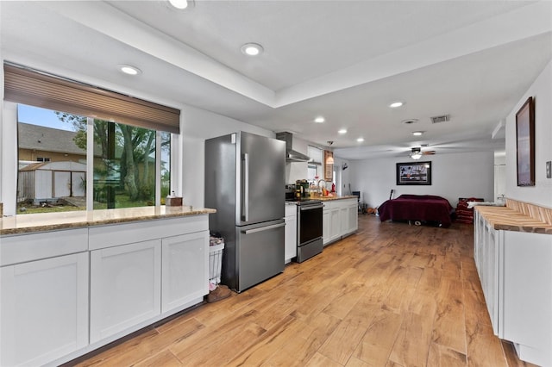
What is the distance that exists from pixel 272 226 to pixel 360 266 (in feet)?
4.73

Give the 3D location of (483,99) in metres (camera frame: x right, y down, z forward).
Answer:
(2.41, -0.98, 2.73)

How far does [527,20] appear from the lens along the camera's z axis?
1.55 metres

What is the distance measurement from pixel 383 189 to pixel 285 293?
7.79 metres

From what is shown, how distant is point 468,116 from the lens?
3.46 meters

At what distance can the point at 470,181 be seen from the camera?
25.2ft

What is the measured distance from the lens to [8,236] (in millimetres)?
1270

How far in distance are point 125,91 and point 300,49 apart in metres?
1.78

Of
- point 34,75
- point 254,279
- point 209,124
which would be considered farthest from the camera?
point 209,124

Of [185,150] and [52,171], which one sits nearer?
[52,171]

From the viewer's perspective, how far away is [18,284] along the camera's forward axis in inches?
51.4

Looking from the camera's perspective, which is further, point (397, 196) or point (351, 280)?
point (397, 196)

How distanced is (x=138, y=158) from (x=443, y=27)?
3068 millimetres

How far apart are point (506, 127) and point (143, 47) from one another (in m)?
4.69

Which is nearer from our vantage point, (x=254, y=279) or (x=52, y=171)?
(x=52, y=171)

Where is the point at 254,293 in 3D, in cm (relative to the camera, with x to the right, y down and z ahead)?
(-23, 117, 251)

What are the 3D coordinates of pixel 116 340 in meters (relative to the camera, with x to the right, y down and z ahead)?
(-1.17, 1.16, 1.73)

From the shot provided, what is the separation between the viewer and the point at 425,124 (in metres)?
3.90

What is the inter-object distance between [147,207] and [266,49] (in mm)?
1957

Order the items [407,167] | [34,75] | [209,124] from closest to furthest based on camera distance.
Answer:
[34,75] → [209,124] → [407,167]

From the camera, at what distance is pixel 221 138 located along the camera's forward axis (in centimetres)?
277

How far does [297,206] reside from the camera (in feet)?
11.3

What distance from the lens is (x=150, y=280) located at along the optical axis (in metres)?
1.85
